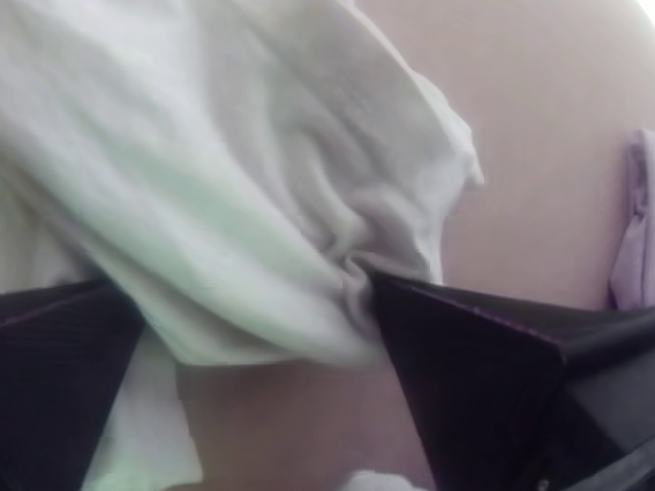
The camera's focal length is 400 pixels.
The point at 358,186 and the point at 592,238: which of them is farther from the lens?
The point at 592,238
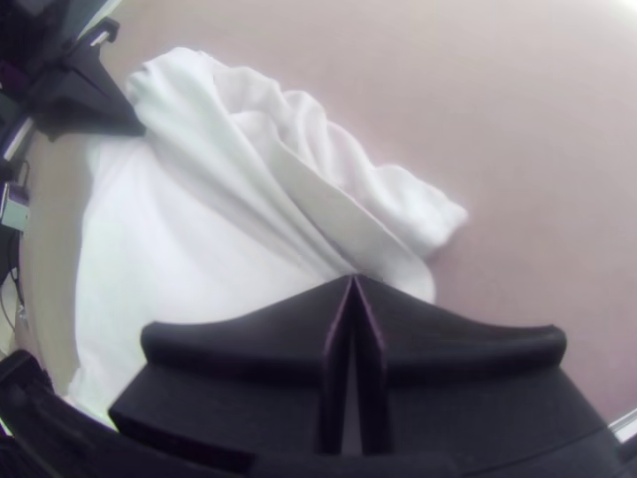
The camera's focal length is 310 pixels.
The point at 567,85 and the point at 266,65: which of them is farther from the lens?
The point at 266,65
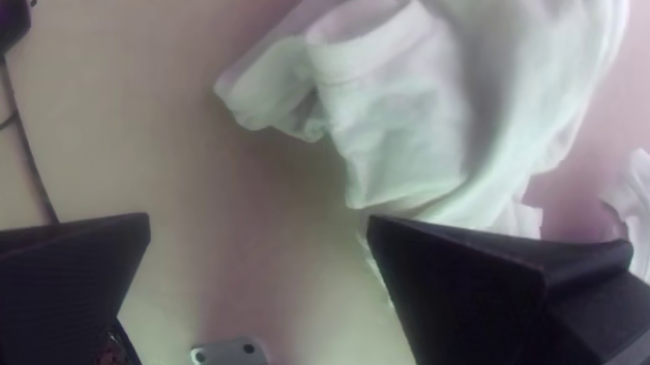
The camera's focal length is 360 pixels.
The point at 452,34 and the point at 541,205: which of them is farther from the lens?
The point at 541,205
